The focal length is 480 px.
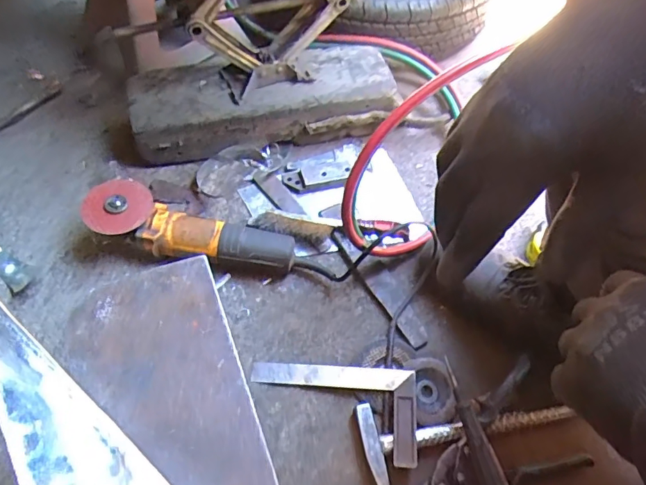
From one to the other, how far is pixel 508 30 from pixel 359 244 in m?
0.690

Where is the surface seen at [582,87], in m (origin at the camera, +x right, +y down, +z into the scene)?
(0.121, -0.072, 0.224)

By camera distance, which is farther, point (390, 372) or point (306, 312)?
point (306, 312)

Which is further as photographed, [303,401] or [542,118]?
[303,401]

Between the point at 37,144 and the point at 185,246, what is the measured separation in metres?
0.355

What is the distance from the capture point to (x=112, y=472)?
28.7cm

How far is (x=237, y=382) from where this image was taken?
1.212 ft

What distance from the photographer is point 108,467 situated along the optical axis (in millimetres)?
289

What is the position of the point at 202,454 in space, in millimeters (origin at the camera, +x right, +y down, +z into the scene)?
(-85, 150, 339)

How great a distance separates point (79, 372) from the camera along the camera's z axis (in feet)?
1.192

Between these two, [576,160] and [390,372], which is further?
[390,372]

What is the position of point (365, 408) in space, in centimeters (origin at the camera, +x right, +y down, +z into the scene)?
(5.1, 20.1, 58.1)

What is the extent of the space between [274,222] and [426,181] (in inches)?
11.26

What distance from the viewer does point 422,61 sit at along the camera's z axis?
953 millimetres

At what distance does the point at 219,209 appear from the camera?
75.3 centimetres

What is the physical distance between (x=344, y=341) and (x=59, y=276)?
41.1cm

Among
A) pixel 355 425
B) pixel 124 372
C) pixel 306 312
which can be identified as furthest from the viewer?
pixel 306 312

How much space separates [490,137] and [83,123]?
762mm

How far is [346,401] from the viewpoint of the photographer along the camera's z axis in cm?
60.9

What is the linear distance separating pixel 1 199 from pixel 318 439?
0.589 meters

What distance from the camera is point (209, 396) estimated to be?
36.2 cm

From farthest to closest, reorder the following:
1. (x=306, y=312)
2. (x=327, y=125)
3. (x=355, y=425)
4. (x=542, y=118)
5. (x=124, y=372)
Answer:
(x=327, y=125), (x=306, y=312), (x=355, y=425), (x=124, y=372), (x=542, y=118)

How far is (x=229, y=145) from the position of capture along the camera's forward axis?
77.7 centimetres
